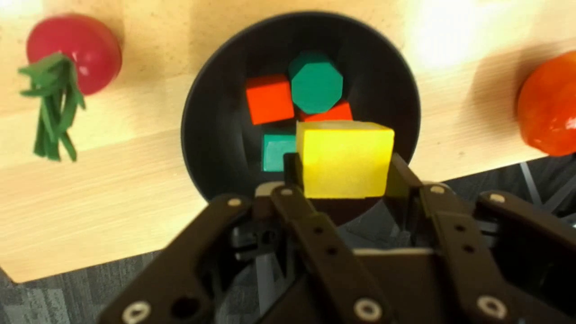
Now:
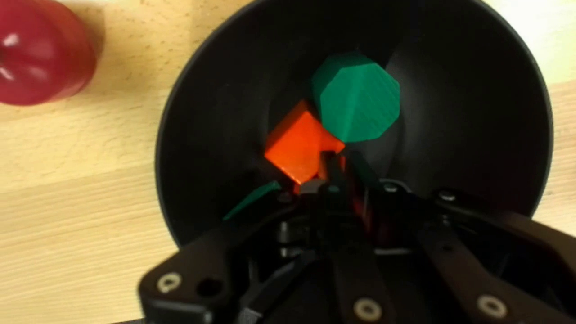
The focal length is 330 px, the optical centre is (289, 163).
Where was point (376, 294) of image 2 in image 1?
on the gripper
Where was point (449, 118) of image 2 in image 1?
[369, 95]
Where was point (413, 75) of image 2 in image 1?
[345, 66]
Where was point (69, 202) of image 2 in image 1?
[97, 164]
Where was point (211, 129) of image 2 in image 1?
[211, 108]
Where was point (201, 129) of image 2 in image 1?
[206, 108]
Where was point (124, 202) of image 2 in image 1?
[140, 162]
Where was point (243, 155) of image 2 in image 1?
[231, 124]
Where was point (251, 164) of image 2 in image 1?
[236, 130]
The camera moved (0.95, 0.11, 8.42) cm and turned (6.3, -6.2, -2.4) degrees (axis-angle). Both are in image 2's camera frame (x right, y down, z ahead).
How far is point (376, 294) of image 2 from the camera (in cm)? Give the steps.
In image 1: it moves with the camera, so can't triangulate
Estimated depth ≈ 6.9 cm
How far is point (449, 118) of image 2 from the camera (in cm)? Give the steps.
In image 1: (369, 95)
Lens distortion: small
Without the rotation = (369, 95) rotated by (-6.3, 6.2, 2.4) degrees = (408, 135)
Parallax in x = 408 - 449 = -41 px
Pixels from centre = 408 - 289 = 119 px
Depth = (focal length · move right - pixels from centre · move ahead) / parallax = (330 · 0.95 - 119 · 8.42) / (-41) = (313.5 - 1001.98) / (-41) = -688.48 / (-41) = 16.8 cm
